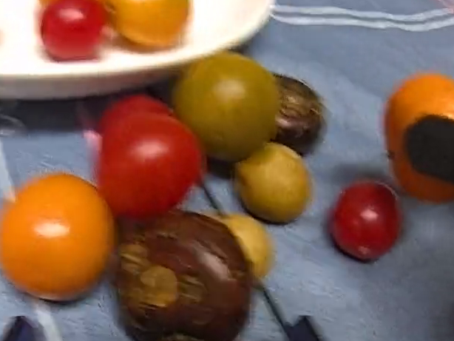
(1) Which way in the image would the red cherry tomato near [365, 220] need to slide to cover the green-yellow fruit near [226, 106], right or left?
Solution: left
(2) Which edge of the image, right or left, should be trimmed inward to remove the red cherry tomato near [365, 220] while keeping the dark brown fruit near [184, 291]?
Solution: right
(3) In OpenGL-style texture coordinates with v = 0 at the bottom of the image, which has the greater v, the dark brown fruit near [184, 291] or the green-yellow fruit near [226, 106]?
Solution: the green-yellow fruit
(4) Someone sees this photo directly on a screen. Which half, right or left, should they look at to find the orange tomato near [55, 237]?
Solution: left
